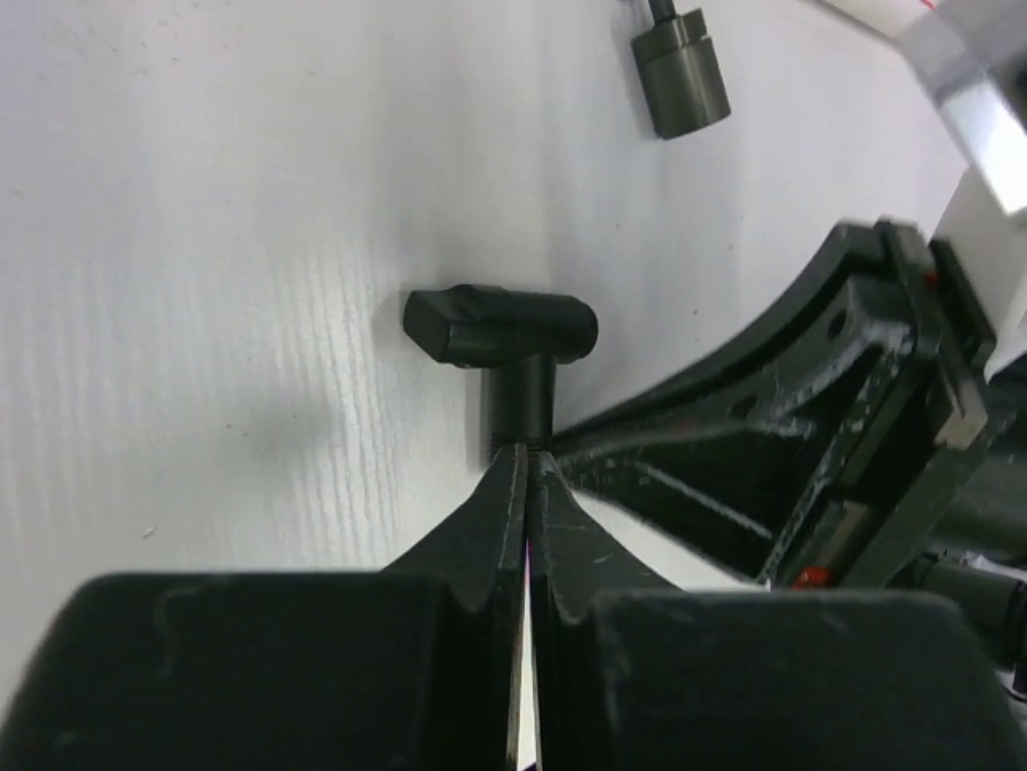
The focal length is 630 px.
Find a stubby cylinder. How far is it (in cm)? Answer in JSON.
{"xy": [676, 57], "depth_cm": 22.8}
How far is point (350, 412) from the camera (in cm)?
18.1
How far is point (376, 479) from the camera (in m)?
0.187
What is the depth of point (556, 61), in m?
0.217
